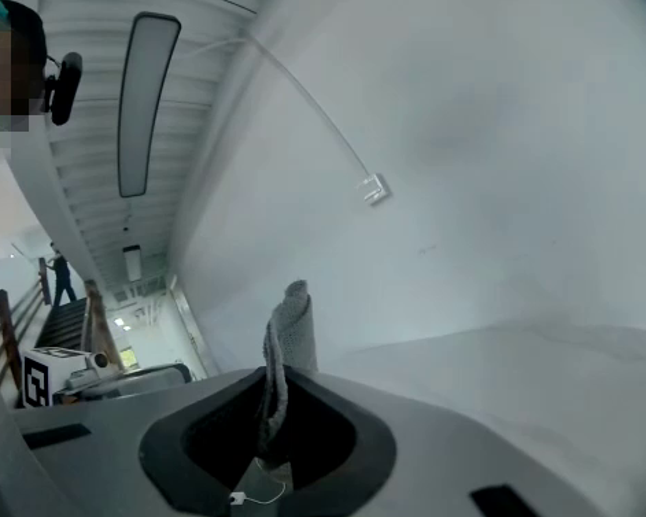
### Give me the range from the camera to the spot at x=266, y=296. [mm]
1285 mm

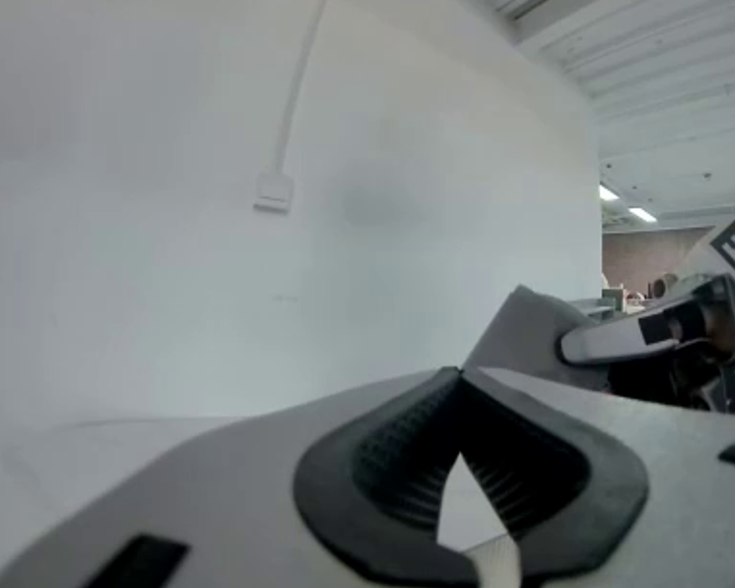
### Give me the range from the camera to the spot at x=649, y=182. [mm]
2575 mm

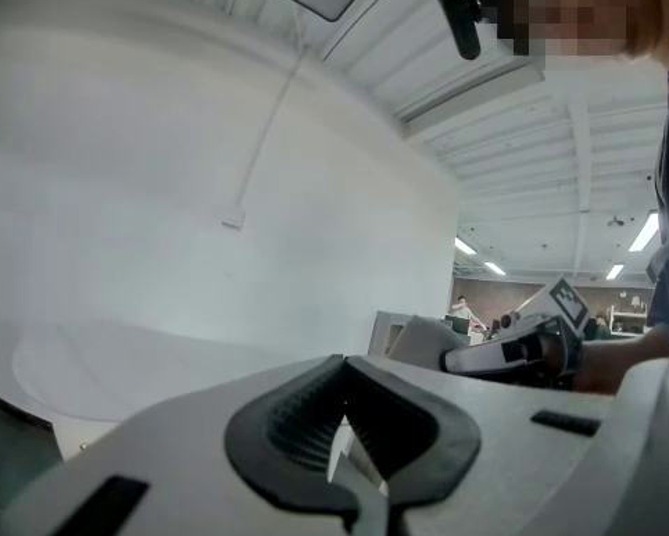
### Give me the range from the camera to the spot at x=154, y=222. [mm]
715 mm

